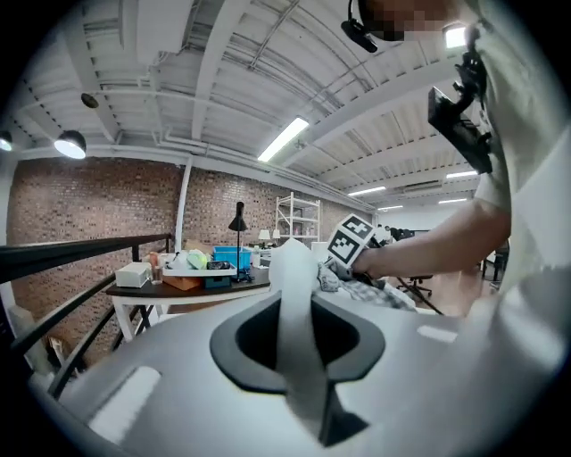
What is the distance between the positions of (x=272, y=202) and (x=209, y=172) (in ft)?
5.372

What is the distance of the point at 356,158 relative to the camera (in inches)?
118.37

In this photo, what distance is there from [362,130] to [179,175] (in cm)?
366.4

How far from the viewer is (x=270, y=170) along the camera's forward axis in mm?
3040

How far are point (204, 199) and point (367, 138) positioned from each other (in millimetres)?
3537

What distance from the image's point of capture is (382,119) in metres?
1.671

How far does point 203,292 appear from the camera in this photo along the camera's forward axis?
22.77 inches

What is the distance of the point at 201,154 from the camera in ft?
7.856

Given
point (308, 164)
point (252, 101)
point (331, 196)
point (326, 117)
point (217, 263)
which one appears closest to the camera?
point (217, 263)

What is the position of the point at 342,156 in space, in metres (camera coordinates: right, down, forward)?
(1.293, -1.688, 2.993)

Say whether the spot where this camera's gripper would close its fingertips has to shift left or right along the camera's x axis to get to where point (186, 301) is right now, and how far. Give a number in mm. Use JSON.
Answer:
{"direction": "left", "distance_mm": 515}

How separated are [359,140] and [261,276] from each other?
3.039 meters

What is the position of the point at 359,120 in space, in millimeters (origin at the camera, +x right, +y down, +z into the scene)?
(987, -1482, 1509)

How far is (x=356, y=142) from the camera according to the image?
2.416 metres

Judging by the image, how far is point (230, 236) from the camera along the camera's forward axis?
2.739m

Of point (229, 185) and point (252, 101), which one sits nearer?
point (252, 101)

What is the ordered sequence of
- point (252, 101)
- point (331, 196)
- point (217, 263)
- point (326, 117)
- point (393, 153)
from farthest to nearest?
point (331, 196) > point (393, 153) > point (326, 117) > point (252, 101) > point (217, 263)

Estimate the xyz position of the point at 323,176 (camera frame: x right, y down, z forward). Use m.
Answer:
(1.043, -1.508, 3.956)

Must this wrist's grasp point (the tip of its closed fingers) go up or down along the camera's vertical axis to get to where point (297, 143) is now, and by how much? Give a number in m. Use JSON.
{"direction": "up", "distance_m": 1.354}

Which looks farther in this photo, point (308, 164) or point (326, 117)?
point (308, 164)

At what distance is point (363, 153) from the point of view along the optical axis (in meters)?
2.772

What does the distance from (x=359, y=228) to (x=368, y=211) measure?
6051mm

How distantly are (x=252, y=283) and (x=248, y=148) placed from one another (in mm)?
2962

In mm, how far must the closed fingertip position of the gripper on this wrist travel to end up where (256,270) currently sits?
1009

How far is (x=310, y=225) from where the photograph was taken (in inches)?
151.53

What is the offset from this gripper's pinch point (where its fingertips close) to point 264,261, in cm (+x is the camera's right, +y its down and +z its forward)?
(-23.1, 27.7, 106.5)
